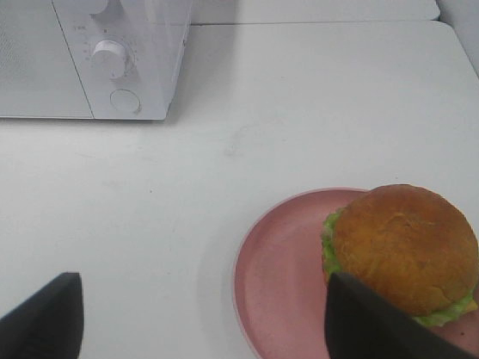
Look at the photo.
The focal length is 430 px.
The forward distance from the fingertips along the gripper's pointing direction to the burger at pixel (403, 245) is 6.0 in.
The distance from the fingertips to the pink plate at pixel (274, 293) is 10.9 in.
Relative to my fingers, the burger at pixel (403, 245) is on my right.
